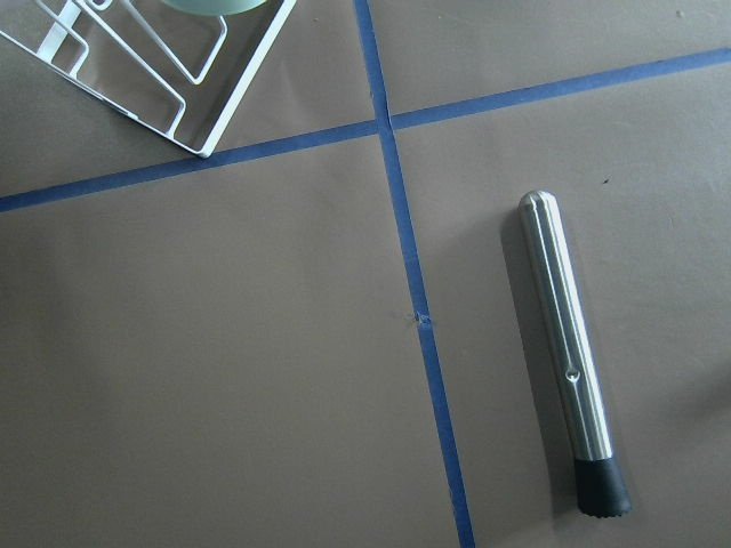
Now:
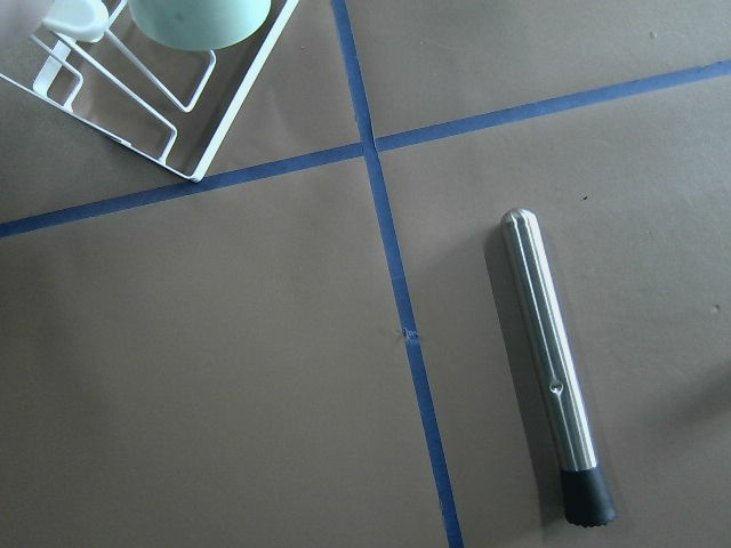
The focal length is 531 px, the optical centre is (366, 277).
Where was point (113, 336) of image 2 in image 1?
[117, 315]
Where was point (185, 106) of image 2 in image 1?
[195, 78]
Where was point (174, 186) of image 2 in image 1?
[181, 162]
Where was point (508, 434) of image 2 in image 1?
[521, 422]
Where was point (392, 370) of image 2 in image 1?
[403, 355]
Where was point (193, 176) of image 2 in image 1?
[202, 151]
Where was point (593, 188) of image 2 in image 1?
[614, 172]
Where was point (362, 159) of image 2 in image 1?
[377, 137]
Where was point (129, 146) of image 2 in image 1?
[136, 119]
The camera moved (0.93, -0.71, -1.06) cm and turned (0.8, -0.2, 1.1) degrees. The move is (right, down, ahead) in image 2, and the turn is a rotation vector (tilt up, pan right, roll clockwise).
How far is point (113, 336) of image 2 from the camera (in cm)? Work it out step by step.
In image 1: (117, 315)
Lens distortion: small
With the camera's turn undone = (117, 315) rotated by (-0.8, 0.2, -1.1) degrees = (120, 327)
Shift in y = 327 - 336 = -9 px, too small to triangulate
Depth by eye ~ 37.1 cm
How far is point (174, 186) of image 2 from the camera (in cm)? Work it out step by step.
In image 1: (181, 162)
Lens distortion: small
With the camera's turn undone = (181, 162) rotated by (-0.8, 0.2, -1.1) degrees = (182, 173)
Shift in y = 173 - 186 = -13 px
Pixels from centre = 173 - 277 = -104 px
Depth = (focal length * move down - pixels from centre * move ahead) / shift = (531 * (-0.71) - (-104) * (-1.06)) / (-13) = (-377.01 - 110.24) / (-13) = -487.25 / (-13) = 37.5 cm
